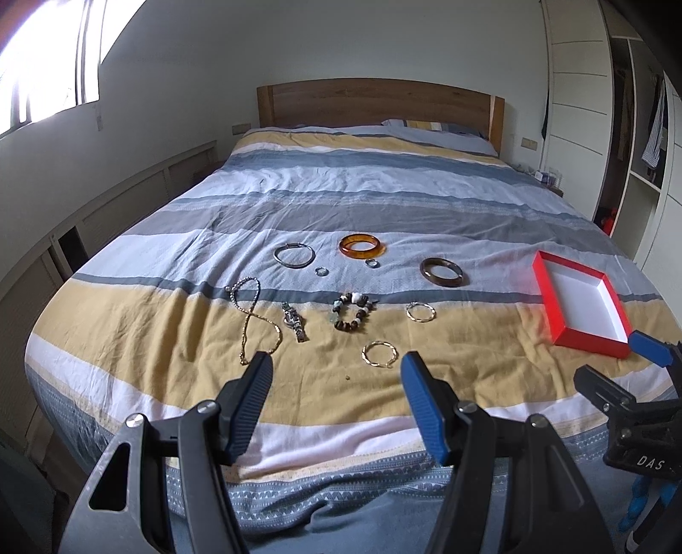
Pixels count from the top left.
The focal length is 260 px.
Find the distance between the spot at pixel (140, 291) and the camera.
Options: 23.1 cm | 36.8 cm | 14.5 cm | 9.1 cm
36.8 cm
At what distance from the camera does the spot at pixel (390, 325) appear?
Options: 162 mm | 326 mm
326 mm
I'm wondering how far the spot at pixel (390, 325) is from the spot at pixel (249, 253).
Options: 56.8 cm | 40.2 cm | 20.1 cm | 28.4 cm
28.4 cm
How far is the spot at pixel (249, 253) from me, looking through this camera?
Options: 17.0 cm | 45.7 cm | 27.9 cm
45.7 cm
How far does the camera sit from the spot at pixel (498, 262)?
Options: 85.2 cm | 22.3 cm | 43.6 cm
43.6 cm
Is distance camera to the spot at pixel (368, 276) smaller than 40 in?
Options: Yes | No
Yes
